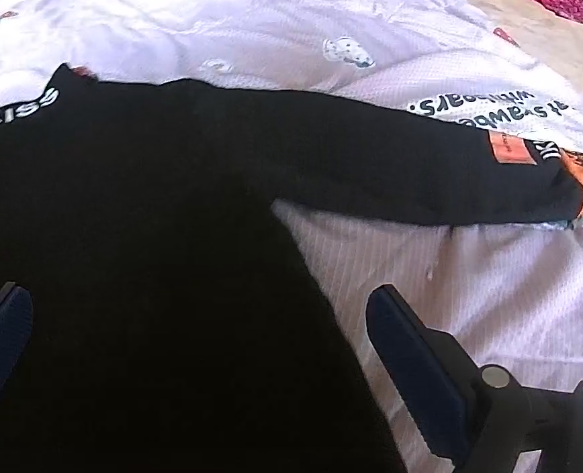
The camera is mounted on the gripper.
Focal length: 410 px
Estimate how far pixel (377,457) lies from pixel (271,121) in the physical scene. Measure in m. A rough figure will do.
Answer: Looks like 0.26 m.
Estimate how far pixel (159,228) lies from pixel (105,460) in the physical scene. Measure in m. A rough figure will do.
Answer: Looks like 0.14 m.
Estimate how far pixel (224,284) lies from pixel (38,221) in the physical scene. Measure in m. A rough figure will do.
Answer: Looks like 0.13 m.
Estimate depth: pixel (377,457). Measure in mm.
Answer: The depth is 168 mm.
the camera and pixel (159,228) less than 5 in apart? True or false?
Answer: False.
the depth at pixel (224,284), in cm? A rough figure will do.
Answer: Pixel (224,284) sits about 22 cm away.
